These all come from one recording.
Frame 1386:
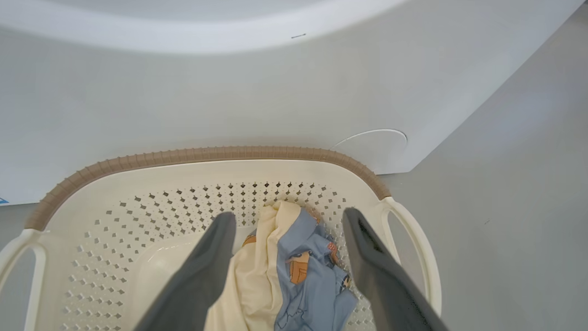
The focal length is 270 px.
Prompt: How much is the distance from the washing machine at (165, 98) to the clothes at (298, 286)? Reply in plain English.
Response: Taking depth into account, the washing machine at (165, 98) and the clothes at (298, 286) are 20.7 cm apart.

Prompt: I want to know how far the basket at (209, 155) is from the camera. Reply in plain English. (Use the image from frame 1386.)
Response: From the lens, the basket at (209, 155) is about 23.3 cm away.

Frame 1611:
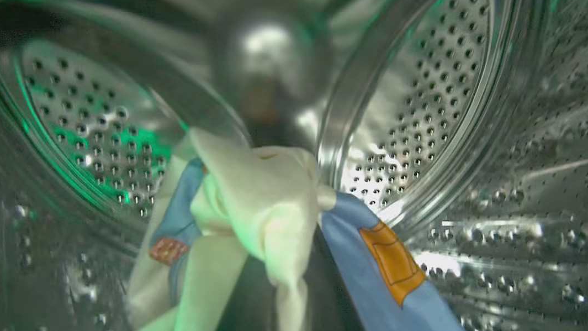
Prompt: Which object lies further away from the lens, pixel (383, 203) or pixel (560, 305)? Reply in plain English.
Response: Seen from the camera, of pixel (383, 203) and pixel (560, 305) the further one is pixel (383, 203).

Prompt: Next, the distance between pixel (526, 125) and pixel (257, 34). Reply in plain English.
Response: The vector from pixel (526, 125) to pixel (257, 34) has a length of 27.3 cm.

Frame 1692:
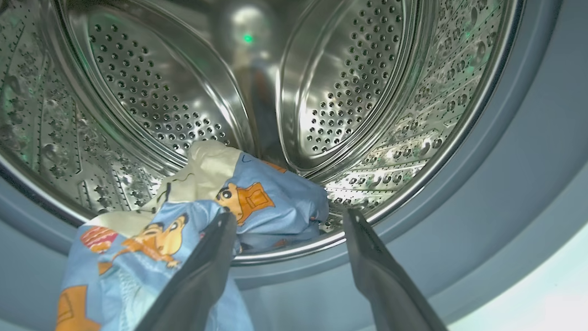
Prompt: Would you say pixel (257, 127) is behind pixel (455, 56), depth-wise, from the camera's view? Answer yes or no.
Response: yes

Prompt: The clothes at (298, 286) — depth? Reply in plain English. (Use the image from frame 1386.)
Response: The camera sees the clothes at (298, 286) at a depth of 26.9 cm.

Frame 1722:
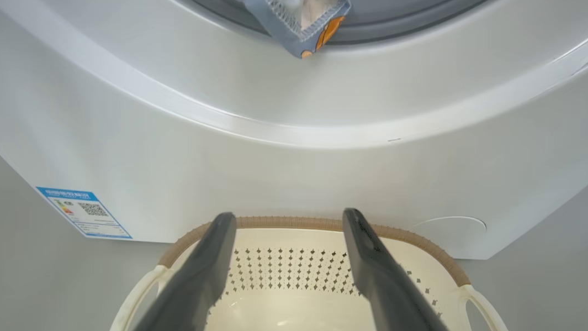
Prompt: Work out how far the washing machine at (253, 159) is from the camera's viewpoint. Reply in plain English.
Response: Looking through the camera, the washing machine at (253, 159) is about 24.0 cm away.

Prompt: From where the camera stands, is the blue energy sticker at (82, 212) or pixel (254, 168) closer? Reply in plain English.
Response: From the camera's viewpoint, the closer of the blue energy sticker at (82, 212) and pixel (254, 168) is pixel (254, 168).

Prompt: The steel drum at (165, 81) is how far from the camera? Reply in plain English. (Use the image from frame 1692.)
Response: The estimated depth of the steel drum at (165, 81) from the camera is 41.4 cm.

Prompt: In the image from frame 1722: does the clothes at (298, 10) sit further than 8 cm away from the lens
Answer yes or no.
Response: yes

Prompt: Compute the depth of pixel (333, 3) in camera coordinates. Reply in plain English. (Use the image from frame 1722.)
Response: From the look of it, pixel (333, 3) is 16.9 cm from the camera.

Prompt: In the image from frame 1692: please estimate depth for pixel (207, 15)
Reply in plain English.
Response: The estimated depth of pixel (207, 15) from the camera is 37.6 cm.

